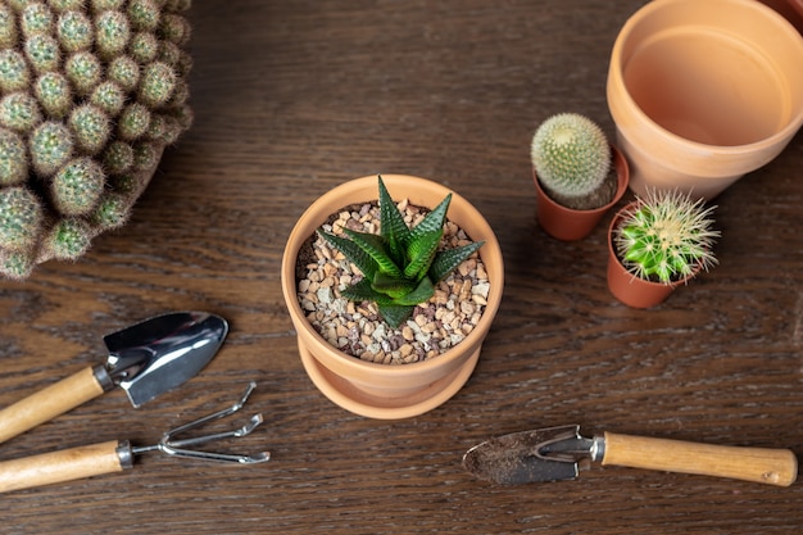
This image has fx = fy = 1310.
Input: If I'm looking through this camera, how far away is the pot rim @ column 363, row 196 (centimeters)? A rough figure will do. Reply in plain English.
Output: 77 centimetres.
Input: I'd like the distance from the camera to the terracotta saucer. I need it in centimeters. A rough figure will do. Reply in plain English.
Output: It's roughly 78 centimetres from the lens.
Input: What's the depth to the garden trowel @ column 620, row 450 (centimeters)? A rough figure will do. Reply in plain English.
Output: The depth is 75 centimetres.
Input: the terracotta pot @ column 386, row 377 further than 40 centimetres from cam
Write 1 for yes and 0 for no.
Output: 1
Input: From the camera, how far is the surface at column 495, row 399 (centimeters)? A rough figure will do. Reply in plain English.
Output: About 79 centimetres from the camera.
